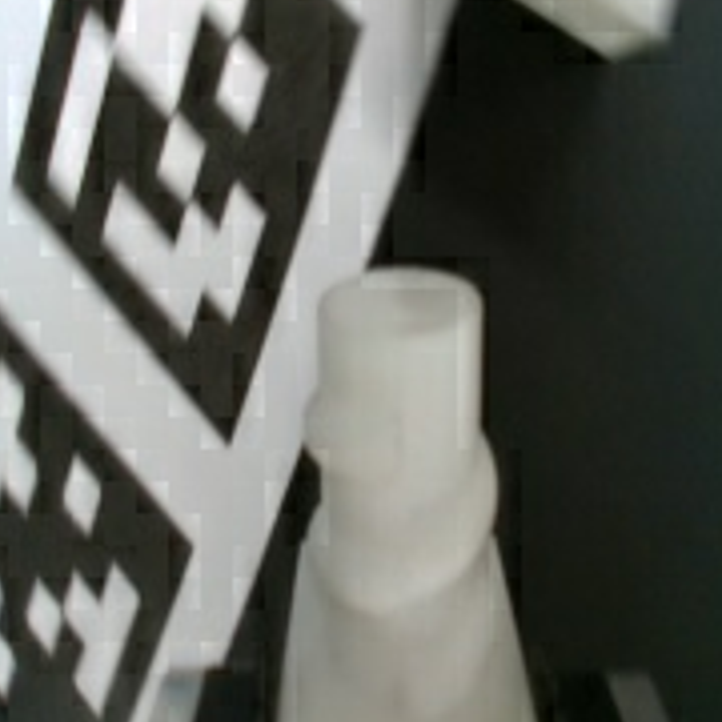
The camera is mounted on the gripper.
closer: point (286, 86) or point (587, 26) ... point (587, 26)
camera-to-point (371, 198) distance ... 102 millimetres
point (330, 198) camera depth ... 104 millimetres
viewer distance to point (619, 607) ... 101 millimetres
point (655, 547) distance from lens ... 99 millimetres
